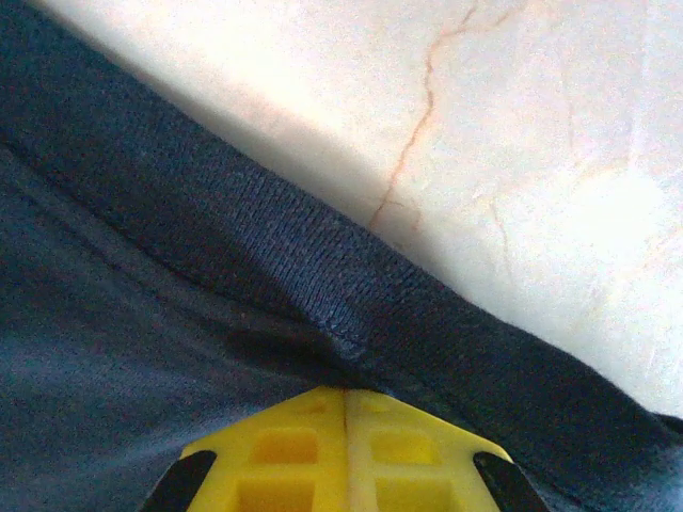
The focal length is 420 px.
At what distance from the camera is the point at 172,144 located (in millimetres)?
68

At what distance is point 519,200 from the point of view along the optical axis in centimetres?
6.7

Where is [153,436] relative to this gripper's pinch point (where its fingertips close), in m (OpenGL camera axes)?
(-0.044, -0.007, -0.001)

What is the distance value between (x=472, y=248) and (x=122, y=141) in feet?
0.20

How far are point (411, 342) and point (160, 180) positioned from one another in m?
0.05

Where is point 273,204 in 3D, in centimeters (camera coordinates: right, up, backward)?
(-1.1, 0.9, -6.9)

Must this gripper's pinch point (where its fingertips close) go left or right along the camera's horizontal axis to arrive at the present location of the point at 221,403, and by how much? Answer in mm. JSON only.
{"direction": "left", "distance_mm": 26}

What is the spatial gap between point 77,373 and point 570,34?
11.0 cm

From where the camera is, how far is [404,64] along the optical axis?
60mm

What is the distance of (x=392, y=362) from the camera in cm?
7.5

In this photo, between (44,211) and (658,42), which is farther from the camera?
(44,211)

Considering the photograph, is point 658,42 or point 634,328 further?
point 634,328

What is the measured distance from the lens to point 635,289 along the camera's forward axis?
0.234ft

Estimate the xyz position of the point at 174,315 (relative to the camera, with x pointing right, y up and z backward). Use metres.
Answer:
(-0.032, -0.011, -0.080)

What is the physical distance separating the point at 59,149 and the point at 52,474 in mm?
84

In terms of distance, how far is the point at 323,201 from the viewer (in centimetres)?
7.0

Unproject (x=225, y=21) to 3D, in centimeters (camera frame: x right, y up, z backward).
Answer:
(-1.6, 3.4, -6.0)

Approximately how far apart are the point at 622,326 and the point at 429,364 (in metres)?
0.04

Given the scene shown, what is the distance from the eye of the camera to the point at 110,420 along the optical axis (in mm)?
96

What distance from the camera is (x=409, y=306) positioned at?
7.2cm

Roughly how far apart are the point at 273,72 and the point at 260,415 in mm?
58

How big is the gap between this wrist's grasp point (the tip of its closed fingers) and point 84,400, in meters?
0.06

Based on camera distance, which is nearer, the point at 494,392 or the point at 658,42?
the point at 658,42

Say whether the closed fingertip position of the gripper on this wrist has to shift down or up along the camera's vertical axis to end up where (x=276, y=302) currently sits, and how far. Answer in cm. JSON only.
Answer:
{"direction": "up", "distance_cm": 2.5}

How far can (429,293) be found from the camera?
0.233 feet
